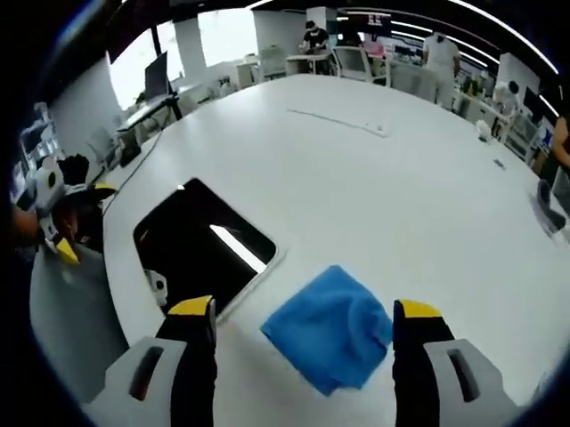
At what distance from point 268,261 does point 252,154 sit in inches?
8.81

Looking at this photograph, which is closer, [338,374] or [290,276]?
[338,374]

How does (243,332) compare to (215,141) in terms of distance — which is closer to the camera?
(243,332)

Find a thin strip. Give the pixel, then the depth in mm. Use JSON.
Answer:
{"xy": [343, 120], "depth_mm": 411}

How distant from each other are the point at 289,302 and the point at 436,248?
0.192m

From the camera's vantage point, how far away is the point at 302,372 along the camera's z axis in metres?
0.122

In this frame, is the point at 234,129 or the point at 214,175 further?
the point at 234,129

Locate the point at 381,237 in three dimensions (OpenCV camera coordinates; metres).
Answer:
(0.103, 0.025, 0.209)

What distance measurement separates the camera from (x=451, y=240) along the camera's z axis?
19.3 cm

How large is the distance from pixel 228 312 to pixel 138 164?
0.548 meters

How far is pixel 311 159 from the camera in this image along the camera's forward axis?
31.2 cm

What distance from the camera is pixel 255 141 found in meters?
0.370

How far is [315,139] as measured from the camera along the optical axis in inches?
14.02

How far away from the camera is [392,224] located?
0.219 metres

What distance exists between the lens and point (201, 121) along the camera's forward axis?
20.60 inches

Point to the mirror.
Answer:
(200,245)

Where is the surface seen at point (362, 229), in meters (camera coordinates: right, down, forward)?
(0.080, 0.017, 0.218)

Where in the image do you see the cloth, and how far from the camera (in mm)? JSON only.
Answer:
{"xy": [330, 327], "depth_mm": 141}

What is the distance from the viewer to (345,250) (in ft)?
0.666
